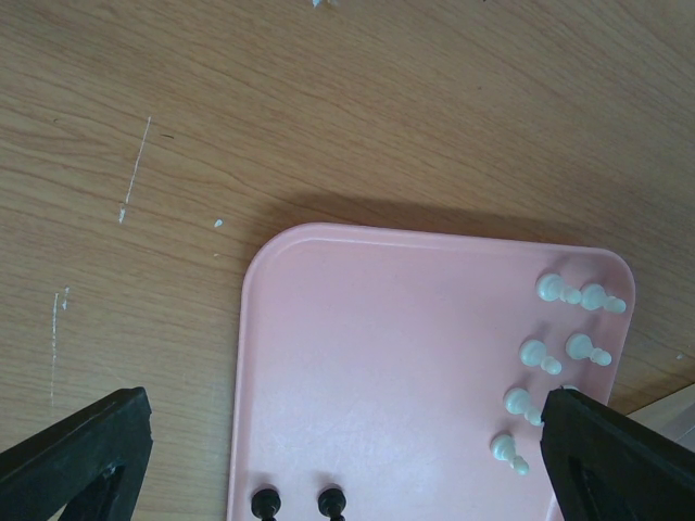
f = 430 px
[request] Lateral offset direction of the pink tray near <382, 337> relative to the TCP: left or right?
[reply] Right
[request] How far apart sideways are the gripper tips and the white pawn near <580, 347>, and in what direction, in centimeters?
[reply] Right 13.7 cm
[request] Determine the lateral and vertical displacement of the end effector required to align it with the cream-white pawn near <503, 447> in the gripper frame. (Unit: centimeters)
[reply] Right 9.4 cm, then down 13.6 cm
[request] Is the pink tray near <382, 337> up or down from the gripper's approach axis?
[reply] Down
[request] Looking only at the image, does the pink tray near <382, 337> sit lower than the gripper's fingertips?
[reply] No
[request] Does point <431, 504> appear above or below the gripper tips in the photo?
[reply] Below
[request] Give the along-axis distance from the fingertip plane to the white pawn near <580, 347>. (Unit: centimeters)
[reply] 13.2 cm
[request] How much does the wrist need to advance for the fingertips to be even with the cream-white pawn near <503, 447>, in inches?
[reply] 4.4 in
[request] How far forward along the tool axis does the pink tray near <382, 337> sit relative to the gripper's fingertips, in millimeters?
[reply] 114 mm
